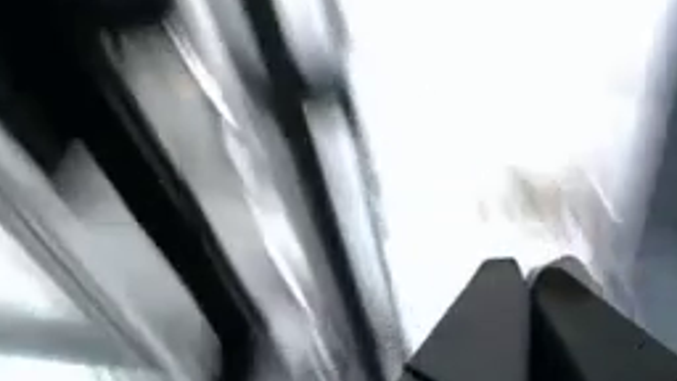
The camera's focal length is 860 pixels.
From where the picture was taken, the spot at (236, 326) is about 75.0 cm away.
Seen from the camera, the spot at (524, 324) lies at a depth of 8.5 cm.
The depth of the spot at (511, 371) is 7.5 cm.
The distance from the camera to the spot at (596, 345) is 7.8 cm.
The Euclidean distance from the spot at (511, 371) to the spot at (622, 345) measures 1.1 cm.
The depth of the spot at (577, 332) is 8.2 cm.
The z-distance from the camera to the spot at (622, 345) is 7.7 cm.
